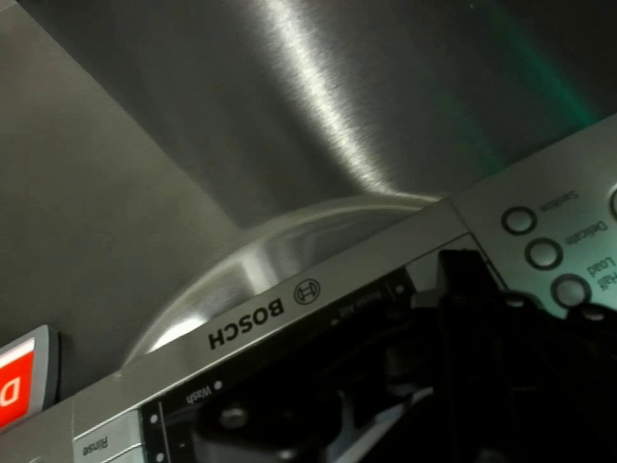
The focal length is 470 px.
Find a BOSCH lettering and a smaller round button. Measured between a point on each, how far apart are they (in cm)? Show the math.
BOSCH lettering: at (227, 333), depth ~ 19.3 cm
Smaller round button: at (518, 220), depth ~ 18.4 cm
Offset across the image ~ 12.5 cm
Depth offset = 19.3 - 18.4 = 0.9 cm
Distance = sqrt(offset across the image**2 + depth offset**2) = sqrt(12.5**2 + 0.9**2) = 12.5 cm
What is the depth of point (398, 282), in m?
0.184
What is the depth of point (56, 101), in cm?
41.0
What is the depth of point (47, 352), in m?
0.229
